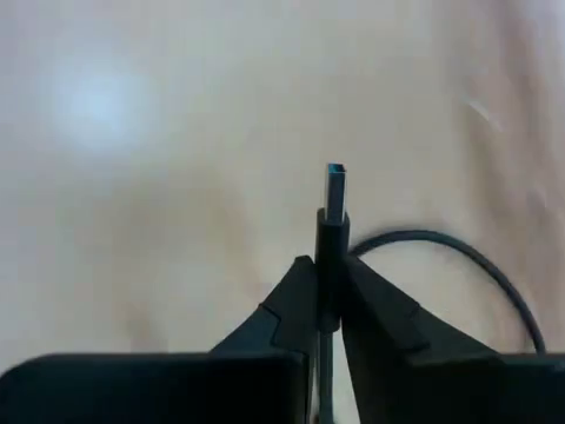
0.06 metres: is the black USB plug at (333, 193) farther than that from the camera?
yes
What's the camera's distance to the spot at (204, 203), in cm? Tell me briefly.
Measured from the camera, the spot at (204, 203) is 14.0 centimetres away.
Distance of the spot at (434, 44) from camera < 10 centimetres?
no
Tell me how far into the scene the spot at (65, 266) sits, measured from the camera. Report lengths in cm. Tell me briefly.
The spot at (65, 266) lies at roughly 14.0 centimetres from the camera.
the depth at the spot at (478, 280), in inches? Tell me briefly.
In this image, the depth of the spot at (478, 280) is roughly 6.3 inches.
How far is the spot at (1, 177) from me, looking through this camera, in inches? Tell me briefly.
Measured from the camera, the spot at (1, 177) is 5.1 inches away.
